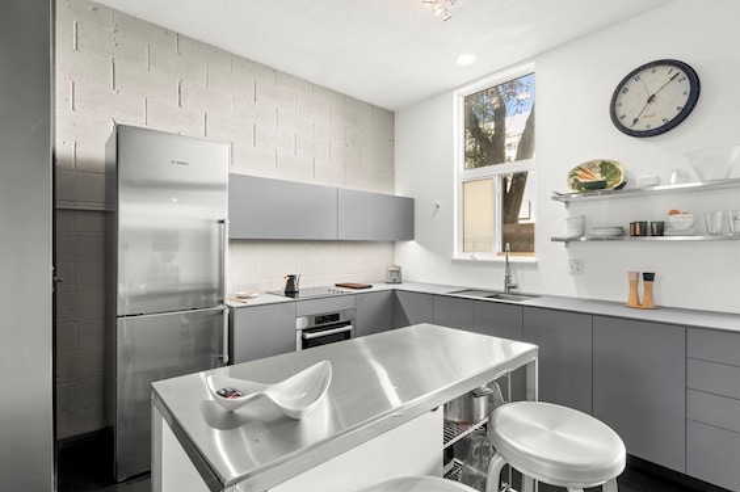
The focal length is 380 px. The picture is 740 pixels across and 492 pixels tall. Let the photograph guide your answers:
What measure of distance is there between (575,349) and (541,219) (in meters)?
1.26

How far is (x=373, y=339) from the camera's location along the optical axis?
1.80m

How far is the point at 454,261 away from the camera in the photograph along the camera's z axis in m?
4.06

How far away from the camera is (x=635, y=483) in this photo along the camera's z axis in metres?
2.16

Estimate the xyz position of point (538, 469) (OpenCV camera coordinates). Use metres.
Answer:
(0.52, 0.69, 1.14)

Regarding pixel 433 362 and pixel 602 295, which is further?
pixel 602 295

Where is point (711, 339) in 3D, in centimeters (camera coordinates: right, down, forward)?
(185, 50, 194)

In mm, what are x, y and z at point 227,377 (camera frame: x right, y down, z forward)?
(-472, 438, 1279)

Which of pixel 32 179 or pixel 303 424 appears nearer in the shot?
pixel 32 179

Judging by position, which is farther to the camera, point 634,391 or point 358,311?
point 358,311

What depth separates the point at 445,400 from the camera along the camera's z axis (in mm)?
1199

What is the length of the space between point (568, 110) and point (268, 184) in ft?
8.74

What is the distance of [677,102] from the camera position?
2517 millimetres

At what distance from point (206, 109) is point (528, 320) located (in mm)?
3130

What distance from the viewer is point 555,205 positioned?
3.21m

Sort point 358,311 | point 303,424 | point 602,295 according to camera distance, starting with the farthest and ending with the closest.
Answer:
point 358,311 > point 602,295 > point 303,424

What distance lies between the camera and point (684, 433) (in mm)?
2022

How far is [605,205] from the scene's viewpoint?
9.48ft

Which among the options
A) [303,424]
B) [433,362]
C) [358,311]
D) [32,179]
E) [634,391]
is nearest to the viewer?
[32,179]

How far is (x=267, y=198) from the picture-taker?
3361mm

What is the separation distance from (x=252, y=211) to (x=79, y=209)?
1.15 m

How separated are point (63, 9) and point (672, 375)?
4510 millimetres

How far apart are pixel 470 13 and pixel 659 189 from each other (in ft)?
5.99
